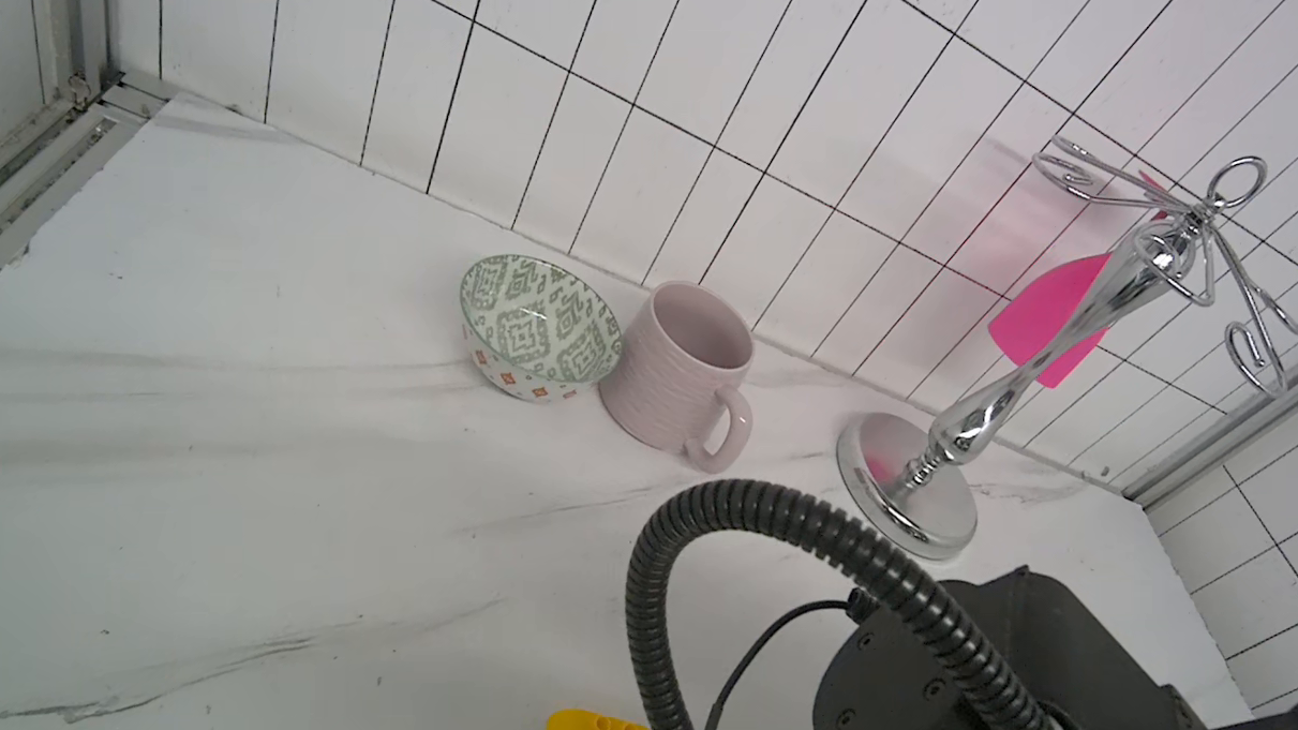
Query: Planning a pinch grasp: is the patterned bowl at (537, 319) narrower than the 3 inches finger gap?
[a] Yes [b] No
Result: b
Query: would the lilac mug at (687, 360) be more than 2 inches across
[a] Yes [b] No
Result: a
